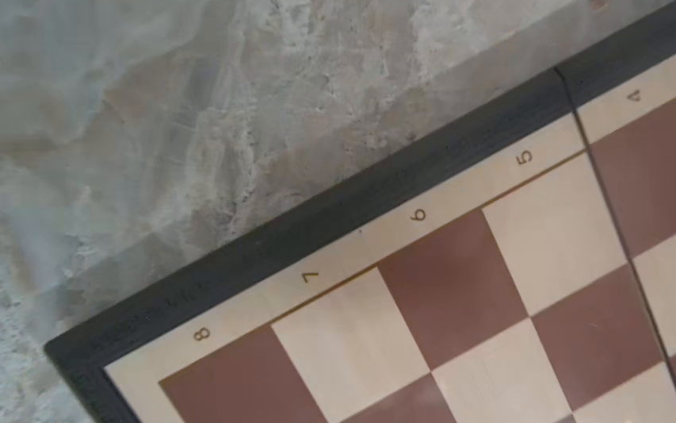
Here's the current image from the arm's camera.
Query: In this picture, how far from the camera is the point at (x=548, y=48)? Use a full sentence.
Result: The range from the camera to the point at (x=548, y=48) is 14.3 centimetres.
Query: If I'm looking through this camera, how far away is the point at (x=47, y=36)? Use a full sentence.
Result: The camera is separated from the point at (x=47, y=36) by 15.6 centimetres.
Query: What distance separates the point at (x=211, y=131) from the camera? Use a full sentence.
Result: Relative to the camera, the point at (x=211, y=131) sits at a depth of 15.4 centimetres.
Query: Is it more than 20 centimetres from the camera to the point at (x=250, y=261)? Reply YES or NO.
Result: NO.
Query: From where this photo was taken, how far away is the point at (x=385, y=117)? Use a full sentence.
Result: The point at (x=385, y=117) appears at a camera distance of 14.9 centimetres.
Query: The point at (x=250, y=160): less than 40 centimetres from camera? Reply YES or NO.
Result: YES.
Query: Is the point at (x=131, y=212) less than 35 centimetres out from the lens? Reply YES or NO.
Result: YES.
